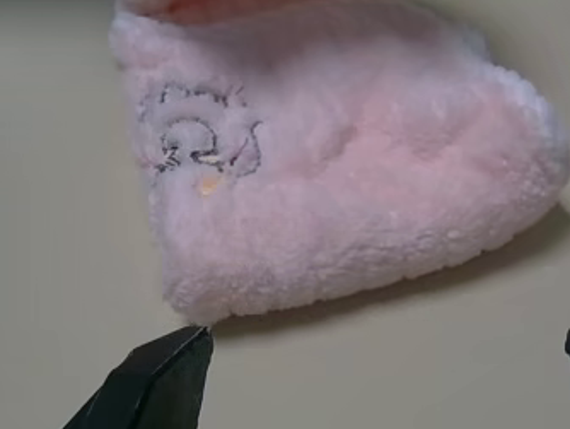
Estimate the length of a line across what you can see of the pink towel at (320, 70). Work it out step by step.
True span ≈ 13.3 cm
Opposite edges: (133, 111), (480, 37)
Span in the image = √((480 - 133)² + (111 - 37)²) = 355 px
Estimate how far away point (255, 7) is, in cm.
28.2
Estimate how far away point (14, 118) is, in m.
0.265
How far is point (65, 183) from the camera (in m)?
0.237
